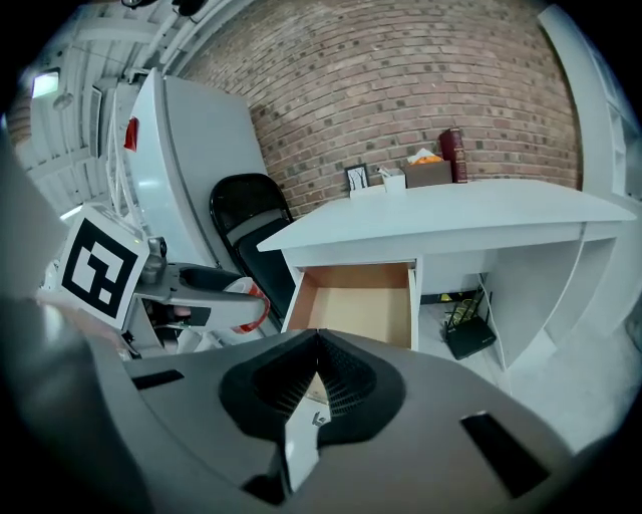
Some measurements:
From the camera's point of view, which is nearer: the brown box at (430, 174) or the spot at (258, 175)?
the brown box at (430, 174)
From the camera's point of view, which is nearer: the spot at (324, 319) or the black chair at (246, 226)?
the spot at (324, 319)
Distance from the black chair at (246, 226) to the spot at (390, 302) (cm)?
Somewhere around 59.4 centimeters.
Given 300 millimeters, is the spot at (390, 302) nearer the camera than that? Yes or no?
No
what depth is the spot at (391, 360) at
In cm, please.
The camera is 6.0 centimeters from the spot at (391, 360).
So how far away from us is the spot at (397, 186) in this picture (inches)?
Roughly 22.7 inches from the viewpoint.
